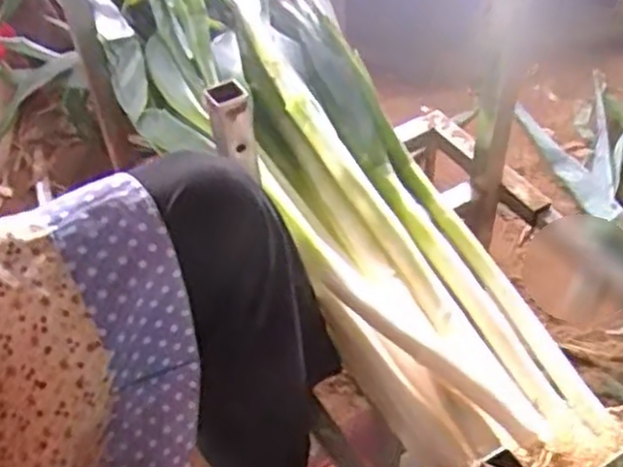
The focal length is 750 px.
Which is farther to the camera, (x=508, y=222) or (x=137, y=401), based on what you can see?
(x=508, y=222)

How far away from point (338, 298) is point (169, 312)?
17.1 centimetres

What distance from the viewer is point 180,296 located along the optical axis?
473 mm

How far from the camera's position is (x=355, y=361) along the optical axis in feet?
2.041

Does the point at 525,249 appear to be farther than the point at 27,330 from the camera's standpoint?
Yes

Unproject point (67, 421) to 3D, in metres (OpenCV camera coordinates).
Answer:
(-0.136, 0.105, 0.423)

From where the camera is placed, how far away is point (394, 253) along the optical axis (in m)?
0.642

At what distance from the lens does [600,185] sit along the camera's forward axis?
102.4 centimetres

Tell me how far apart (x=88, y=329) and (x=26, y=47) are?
2.177ft

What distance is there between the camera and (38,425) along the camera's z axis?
421mm

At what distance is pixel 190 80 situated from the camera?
0.770m

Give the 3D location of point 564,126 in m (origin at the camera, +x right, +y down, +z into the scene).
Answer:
(0.395, -0.168, 1.152)

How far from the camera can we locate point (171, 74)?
2.556ft

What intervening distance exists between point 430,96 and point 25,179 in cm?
65.9

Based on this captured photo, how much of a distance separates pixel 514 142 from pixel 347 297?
60.8 centimetres

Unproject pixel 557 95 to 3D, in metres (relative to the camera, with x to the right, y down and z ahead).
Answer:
(0.404, -0.227, 1.210)

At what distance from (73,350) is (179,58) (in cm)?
43.7

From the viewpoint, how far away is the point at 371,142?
0.793 m

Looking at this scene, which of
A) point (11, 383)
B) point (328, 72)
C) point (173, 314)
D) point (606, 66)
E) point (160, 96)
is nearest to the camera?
point (11, 383)

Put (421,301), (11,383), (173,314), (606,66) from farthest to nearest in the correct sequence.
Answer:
(606,66), (421,301), (173,314), (11,383)

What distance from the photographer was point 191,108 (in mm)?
741

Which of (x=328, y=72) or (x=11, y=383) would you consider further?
(x=328, y=72)

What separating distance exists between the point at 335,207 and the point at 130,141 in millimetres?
307
